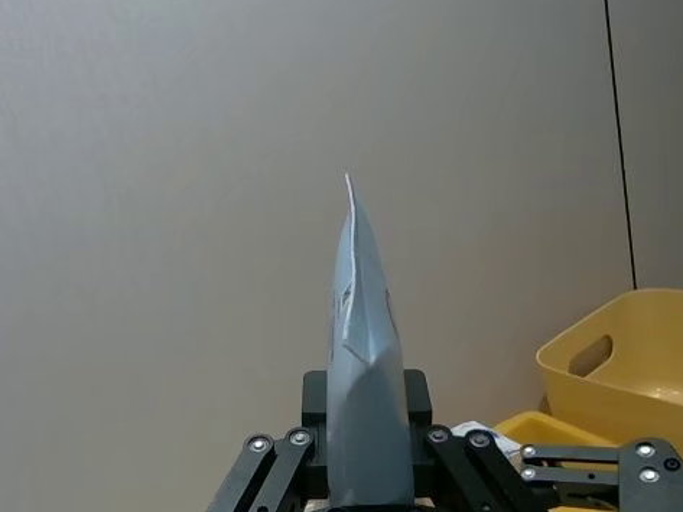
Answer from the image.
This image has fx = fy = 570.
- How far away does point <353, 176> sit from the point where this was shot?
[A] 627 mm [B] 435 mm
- [B] 435 mm
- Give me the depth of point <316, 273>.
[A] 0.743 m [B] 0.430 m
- [B] 0.430 m
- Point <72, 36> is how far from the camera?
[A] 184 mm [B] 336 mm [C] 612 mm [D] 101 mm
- [B] 336 mm
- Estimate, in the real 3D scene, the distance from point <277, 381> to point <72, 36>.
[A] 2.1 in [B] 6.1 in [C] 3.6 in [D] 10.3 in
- [D] 10.3 in
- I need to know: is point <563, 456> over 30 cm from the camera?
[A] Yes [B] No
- [B] No
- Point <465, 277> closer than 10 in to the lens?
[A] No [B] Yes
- [A] No
